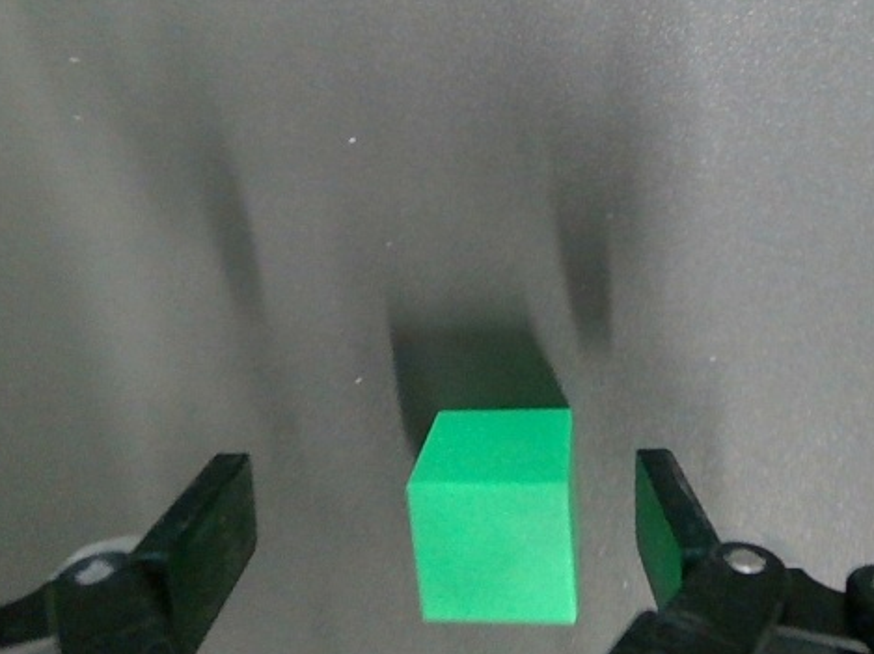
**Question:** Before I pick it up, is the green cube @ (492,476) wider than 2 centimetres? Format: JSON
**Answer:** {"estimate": true}

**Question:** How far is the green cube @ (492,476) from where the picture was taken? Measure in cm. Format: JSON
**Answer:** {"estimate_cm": 15.3}

